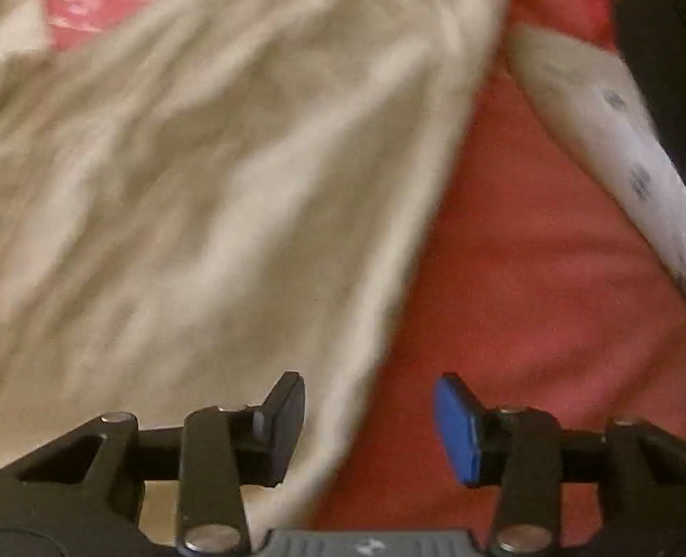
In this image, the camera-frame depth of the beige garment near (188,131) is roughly 24 centimeters.
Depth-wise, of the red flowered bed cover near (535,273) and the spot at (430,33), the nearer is the red flowered bed cover near (535,273).
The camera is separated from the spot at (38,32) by 31 centimeters.
